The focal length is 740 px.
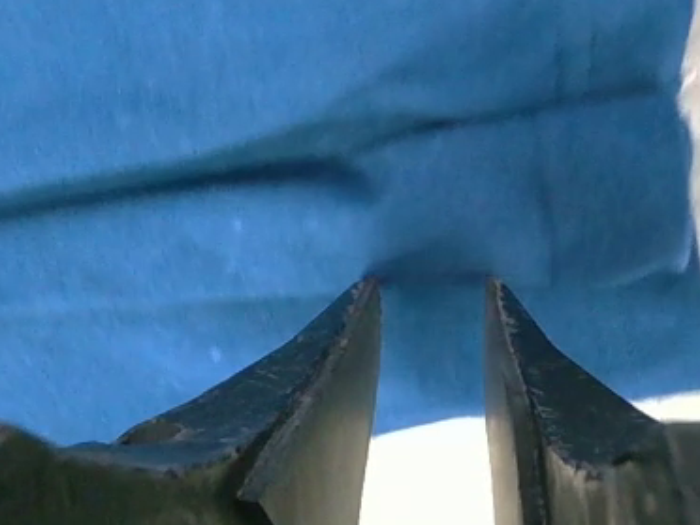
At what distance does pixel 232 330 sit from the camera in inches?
6.95

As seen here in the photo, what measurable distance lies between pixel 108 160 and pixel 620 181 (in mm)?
104

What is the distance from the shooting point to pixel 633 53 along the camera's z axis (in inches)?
5.33

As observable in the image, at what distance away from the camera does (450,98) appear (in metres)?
0.144

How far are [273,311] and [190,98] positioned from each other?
0.052 m

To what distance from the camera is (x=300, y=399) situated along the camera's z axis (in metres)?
0.091

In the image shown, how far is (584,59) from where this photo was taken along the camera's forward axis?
0.137 m

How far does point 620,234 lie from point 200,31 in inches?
3.68

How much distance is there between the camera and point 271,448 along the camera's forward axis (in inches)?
2.99

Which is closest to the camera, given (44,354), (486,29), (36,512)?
(36,512)

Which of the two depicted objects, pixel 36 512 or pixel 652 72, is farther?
pixel 652 72

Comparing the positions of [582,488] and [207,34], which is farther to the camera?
[207,34]

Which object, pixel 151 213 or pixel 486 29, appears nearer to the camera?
pixel 486 29

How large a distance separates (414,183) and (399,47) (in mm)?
28

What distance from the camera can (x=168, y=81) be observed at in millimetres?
147

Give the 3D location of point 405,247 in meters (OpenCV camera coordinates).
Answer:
(0.012, -0.003, 0.159)

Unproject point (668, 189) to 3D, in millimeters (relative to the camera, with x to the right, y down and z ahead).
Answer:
(66, -15, 145)

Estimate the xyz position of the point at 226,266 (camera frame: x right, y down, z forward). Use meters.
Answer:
(-0.026, 0.001, 0.165)

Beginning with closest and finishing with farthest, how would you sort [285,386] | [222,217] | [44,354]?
[285,386], [222,217], [44,354]

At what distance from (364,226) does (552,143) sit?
4.3 centimetres

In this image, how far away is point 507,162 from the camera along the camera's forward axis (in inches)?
5.83

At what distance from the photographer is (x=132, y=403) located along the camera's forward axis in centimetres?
18.9

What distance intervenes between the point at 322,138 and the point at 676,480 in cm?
12.6
